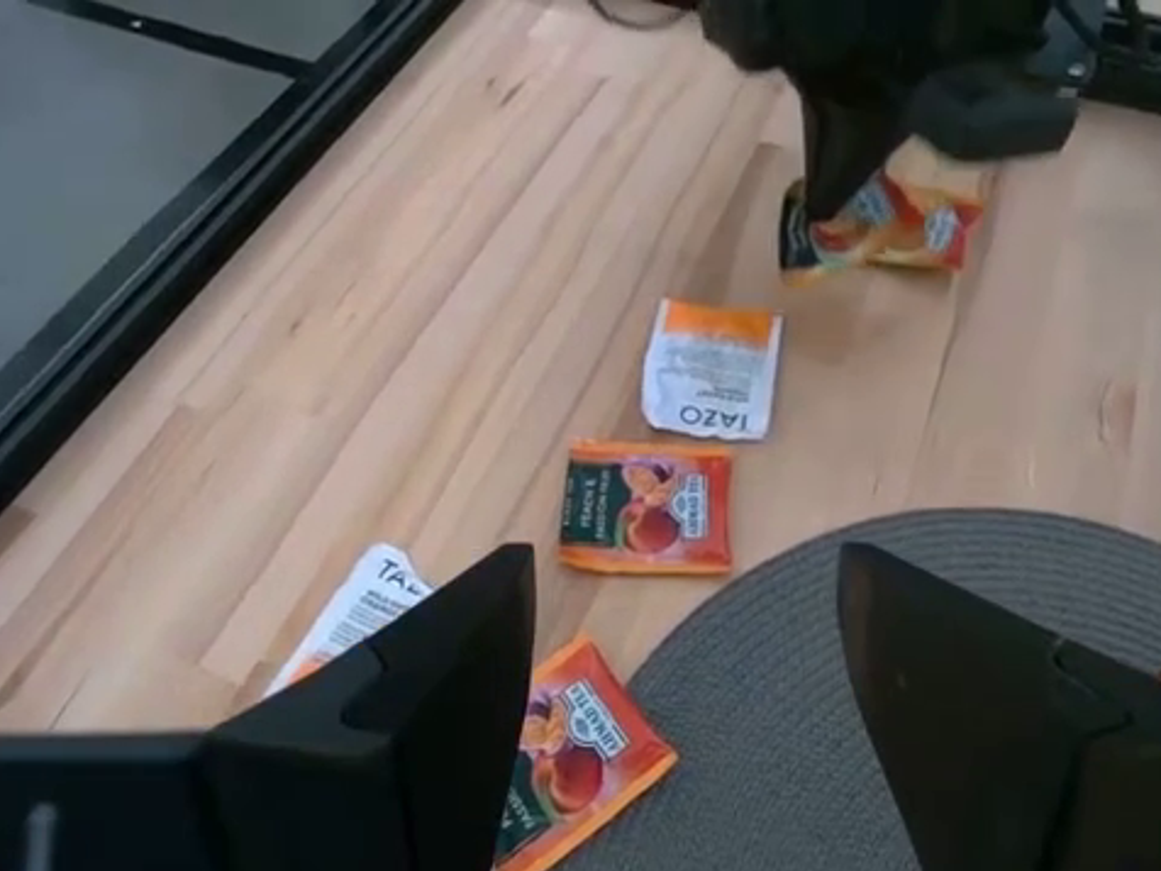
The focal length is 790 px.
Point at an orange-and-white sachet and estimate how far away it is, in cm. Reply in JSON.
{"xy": [710, 374], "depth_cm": 39.2}
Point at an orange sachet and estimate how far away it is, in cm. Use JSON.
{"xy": [650, 511], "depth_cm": 35.6}
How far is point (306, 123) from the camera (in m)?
0.49
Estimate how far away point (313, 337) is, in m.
0.42
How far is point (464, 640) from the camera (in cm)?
7.5
